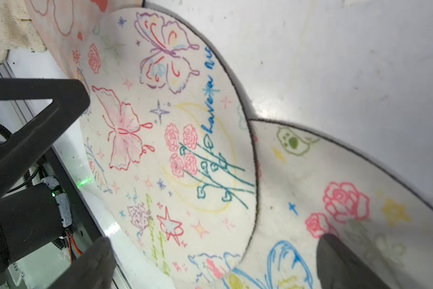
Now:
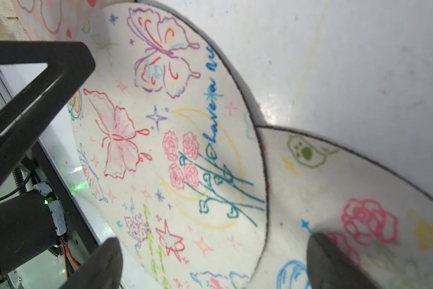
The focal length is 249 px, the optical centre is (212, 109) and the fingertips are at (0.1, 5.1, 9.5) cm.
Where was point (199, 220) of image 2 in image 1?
[196, 205]
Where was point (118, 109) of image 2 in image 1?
[123, 105]
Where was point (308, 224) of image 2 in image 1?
[294, 206]
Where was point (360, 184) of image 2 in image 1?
[338, 169]
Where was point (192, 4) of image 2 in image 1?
[194, 10]
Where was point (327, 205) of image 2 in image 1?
[310, 189]
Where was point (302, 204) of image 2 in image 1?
[289, 188]
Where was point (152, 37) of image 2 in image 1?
[156, 39]
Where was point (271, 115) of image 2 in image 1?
[262, 109]
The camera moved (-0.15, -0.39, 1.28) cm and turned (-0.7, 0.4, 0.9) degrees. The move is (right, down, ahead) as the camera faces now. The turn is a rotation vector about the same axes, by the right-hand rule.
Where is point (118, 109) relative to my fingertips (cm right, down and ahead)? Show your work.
Match in image 1: (123, 105)
Lens distortion: small
With the camera's turn undone = (123, 105) rotated by (0.7, -0.4, -0.9) degrees = (121, 103)
Parallax in y = 103 - 109 = -6 px, too small to triangulate
Depth by eye: about 16.3 cm
Right of the camera = (x - centre x) * depth / focal length = (118 - 212) * 16.3 / 249 = -6.2 cm
Down from the camera = (y - centre y) * depth / focal length = (109 - 109) * 16.3 / 249 = 0.0 cm
From the fingertips = (right, down, depth) - fingertips = (-6.2, 0.0, 16.3) - (0.1, 5.1, 9.5) = (-6.3, -5.1, 6.8) cm
Between the fingers? no
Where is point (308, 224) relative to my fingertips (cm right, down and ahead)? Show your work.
Match in image 1: (294, 206)
Lens distortion: small
With the camera's turn undone = (294, 206) rotated by (0.7, -0.4, -0.9) degrees = (293, 201)
Parallax in y = 201 - 224 = -23 px
Pixels from centre = 201 - 109 = 92 px
Depth = (focal length * move down - pixels from centre * move ahead) / parallax = (249 * (-0.39) - 92 * 1.28) / (-23) = (-97.11 - 117.76) / (-23) = -214.87 / (-23) = 9.3 cm
Right of the camera: about 3.6 cm
Down from the camera: about 4.0 cm
From the fingertips = (right, down, depth) - fingertips = (3.6, 4.0, 9.3) - (0.1, 5.1, 9.5) = (3.5, -1.1, -0.2) cm
Between the fingers? maybe
